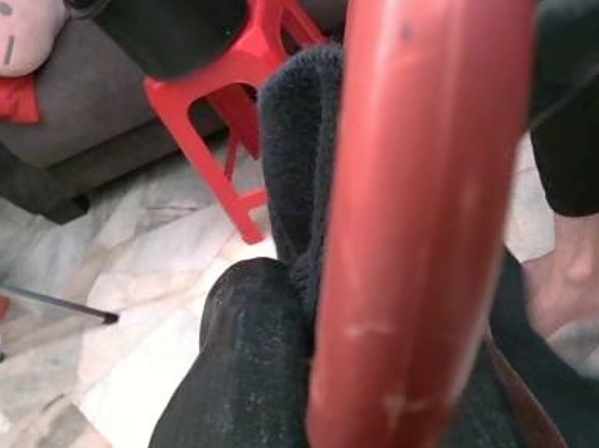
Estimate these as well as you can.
[request] At what distance from the camera does the surface at <288, 110> appear?
[reply] 3.6 inches
[request] Please tell me the depth of the surface at <549, 294> as seen from the camera.
[reply] 30.6 inches
[request] what is distance between the surface at <441, 61> and the surface at <261, 393>
[reply] 1.4 inches
